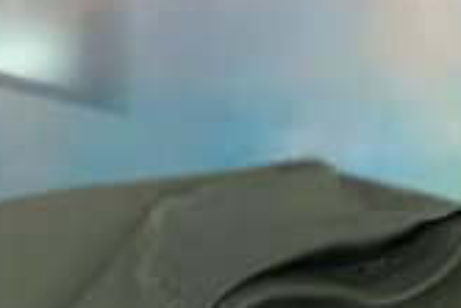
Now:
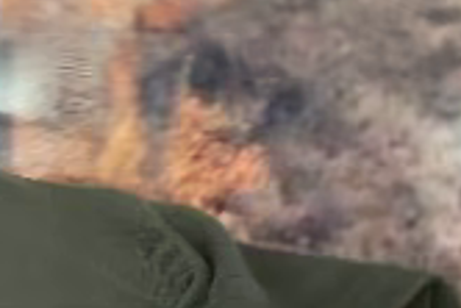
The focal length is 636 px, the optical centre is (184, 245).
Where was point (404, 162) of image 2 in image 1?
out of view
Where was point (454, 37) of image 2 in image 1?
out of view
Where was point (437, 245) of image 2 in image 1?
out of view
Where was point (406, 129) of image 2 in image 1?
out of view
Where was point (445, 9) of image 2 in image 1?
out of view
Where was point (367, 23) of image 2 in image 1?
out of view
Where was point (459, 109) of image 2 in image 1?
out of view
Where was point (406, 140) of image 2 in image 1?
out of view
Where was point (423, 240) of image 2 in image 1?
out of view
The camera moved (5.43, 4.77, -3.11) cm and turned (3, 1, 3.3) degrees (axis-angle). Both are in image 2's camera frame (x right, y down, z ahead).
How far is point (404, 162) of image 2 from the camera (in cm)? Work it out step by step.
Same point in image 1: out of view, so can't triangulate
Estimated depth ~ 22.7 cm
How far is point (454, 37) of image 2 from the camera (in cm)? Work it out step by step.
Same point in image 1: out of view, so can't triangulate
Estimated depth ~ 22.3 cm
